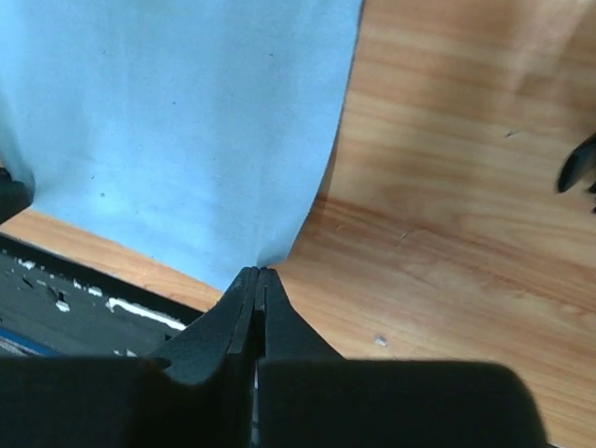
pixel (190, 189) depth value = 15 centimetres
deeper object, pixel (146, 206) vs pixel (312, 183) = Pixel (146, 206)
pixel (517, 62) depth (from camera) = 11 centimetres
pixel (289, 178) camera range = 14 centimetres
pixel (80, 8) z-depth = 13 centimetres
